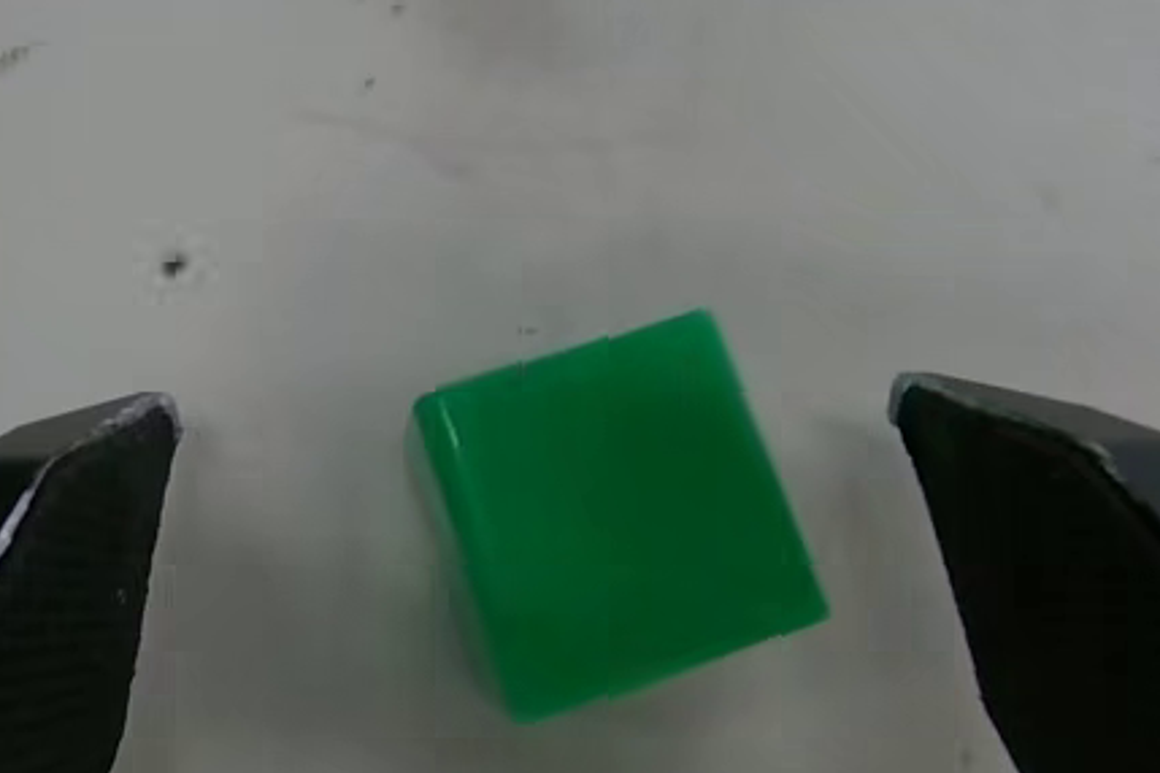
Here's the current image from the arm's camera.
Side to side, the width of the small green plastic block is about 3 cm.
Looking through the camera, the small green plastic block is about 9 cm away.
